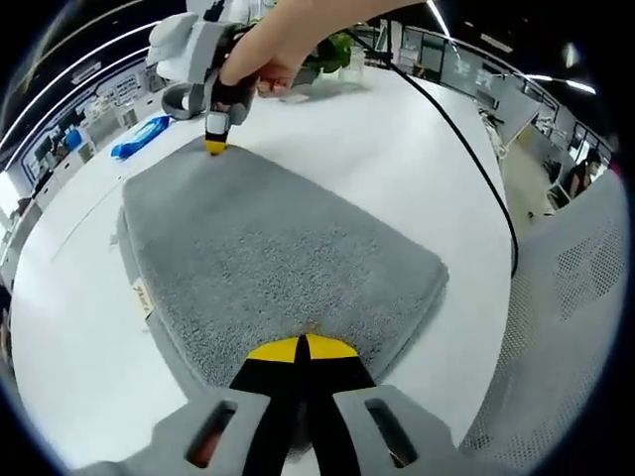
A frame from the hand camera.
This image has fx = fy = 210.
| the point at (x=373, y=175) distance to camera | 225 mm |
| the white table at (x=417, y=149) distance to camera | 270 mm |
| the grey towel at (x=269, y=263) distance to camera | 137 mm |
